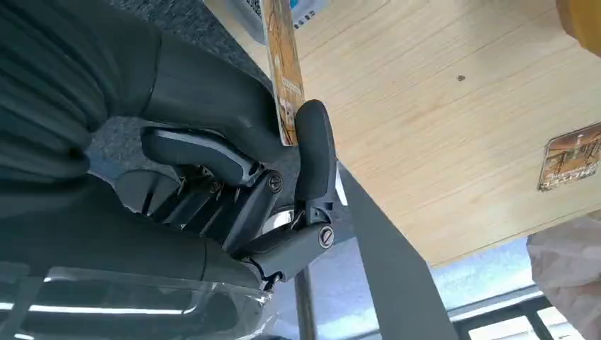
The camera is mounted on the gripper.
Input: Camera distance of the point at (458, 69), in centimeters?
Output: 23.1
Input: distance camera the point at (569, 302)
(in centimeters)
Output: 60.8
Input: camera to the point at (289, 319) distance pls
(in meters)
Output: 2.428
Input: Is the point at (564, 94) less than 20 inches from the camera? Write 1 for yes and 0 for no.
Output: 1
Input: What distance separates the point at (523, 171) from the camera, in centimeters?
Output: 32.2
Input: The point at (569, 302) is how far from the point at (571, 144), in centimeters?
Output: 50.0
